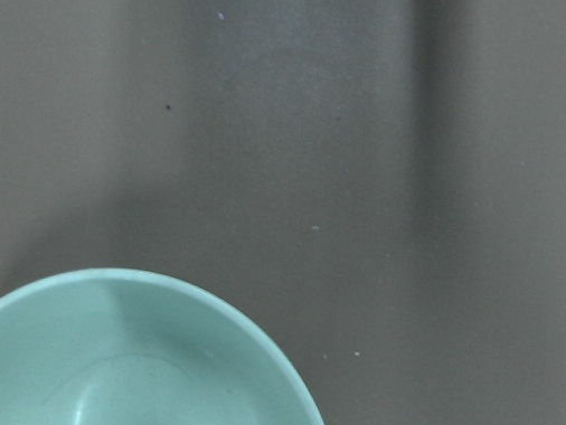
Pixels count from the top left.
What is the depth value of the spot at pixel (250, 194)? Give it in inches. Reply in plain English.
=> By my estimate, the spot at pixel (250, 194) is 8.4 inches from the camera.
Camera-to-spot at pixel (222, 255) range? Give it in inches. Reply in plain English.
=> The distance from the camera to the spot at pixel (222, 255) is 8.3 inches.
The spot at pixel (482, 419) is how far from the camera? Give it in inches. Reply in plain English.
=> Seen from the camera, the spot at pixel (482, 419) lies at a depth of 8.2 inches.
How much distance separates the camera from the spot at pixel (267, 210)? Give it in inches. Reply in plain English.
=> The spot at pixel (267, 210) lies at roughly 8.4 inches from the camera.
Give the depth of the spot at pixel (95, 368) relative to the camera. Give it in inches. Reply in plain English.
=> The z-distance from the camera to the spot at pixel (95, 368) is 7.9 inches.
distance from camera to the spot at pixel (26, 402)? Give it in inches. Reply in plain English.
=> In camera coordinates, the spot at pixel (26, 402) has a depth of 7.6 inches.
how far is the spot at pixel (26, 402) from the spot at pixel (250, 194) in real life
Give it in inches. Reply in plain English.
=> The vector from the spot at pixel (250, 194) to the spot at pixel (26, 402) has a length of 4.5 inches.
